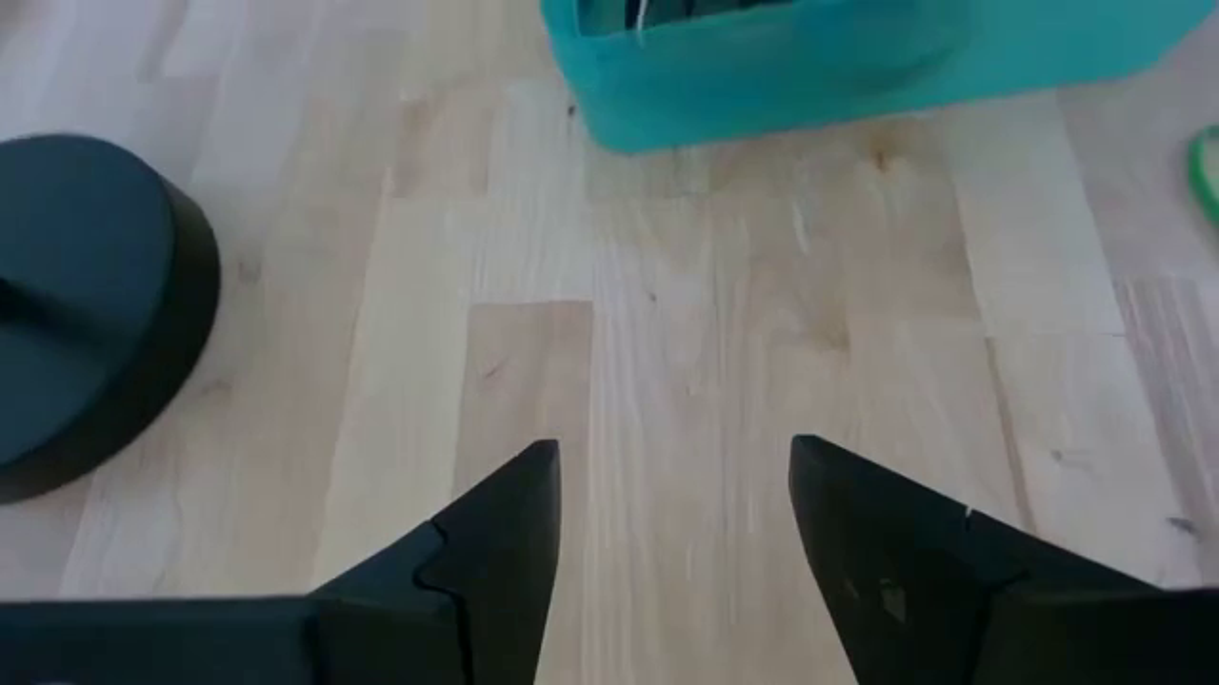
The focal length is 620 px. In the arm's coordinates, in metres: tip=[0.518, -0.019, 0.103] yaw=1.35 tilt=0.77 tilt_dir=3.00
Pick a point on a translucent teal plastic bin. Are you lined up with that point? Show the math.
Translucent teal plastic bin: pixel (806, 63)
Where the gripper would land, going straight down: (670, 532)
Offset right in the picture ~ 0.055 m
Offset up in the picture ~ 0.159 m
Picture right, in the arm's axes = (cos(yaw), sin(yaw)) = (cos(1.35), sin(1.35)) = (0.219, 0.976)
Picture up, in the arm's axes = (-sin(yaw), cos(yaw)) = (-0.976, 0.219)
Move = offset right * picture right + offset up * picture up = 0.055 * (0.219, 0.976) + 0.159 * (-0.976, 0.219) = (-0.143, 0.089) m
Goal = tip + move = (0.518, -0.019) + (-0.143, 0.089) = (0.375, 0.070) m
Length of the move = sqrt((-0.143)**2 + 0.089**2) = 0.168 m
Lined up (within 0.02 m)? 0.168 >= 0.02, so no
